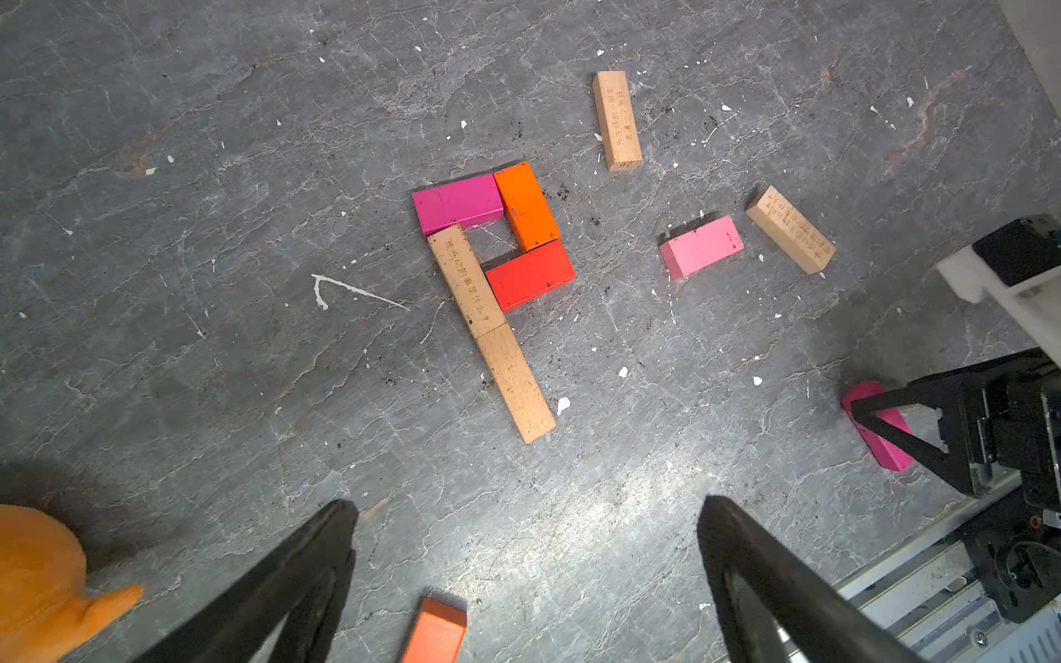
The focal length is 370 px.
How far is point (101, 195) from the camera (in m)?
0.245
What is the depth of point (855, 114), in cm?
35.6
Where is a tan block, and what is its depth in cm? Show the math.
Location: (786, 226)
Endpoints: (758, 199), (826, 265)
Apparent size = √((826 - 758)² + (265 - 199)²) = 95 px
Real size ≈ 7.5 cm
Distance from the camera = focal length × real size / apparent size = 370 × 7.5 / 95 = 29.2 cm
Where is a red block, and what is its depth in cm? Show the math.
Location: (536, 272)
Endpoints: (494, 293), (567, 257)
Apparent size = √((567 - 494)² + (293 - 257)²) = 81 px
Real size ≈ 5.9 cm
Distance from the camera = focal length × real size / apparent size = 370 × 5.9 / 81 = 27.0 cm
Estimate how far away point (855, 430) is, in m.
0.302
